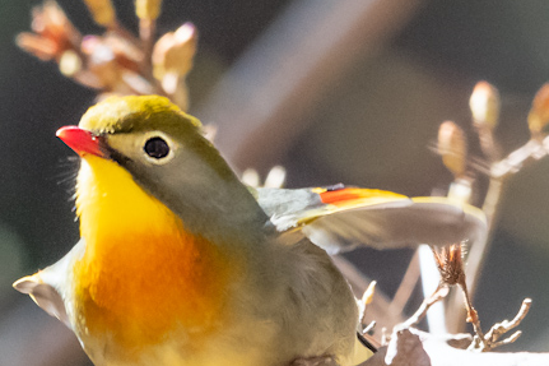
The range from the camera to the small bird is 10.8 in.
